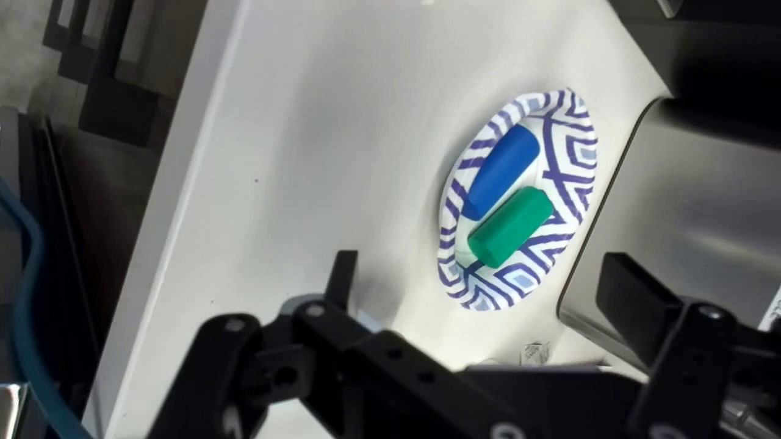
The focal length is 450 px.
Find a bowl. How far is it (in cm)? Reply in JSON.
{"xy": [518, 281], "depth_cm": 35.6}
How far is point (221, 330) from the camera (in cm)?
10.4
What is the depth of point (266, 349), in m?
0.11
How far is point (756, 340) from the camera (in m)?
0.11
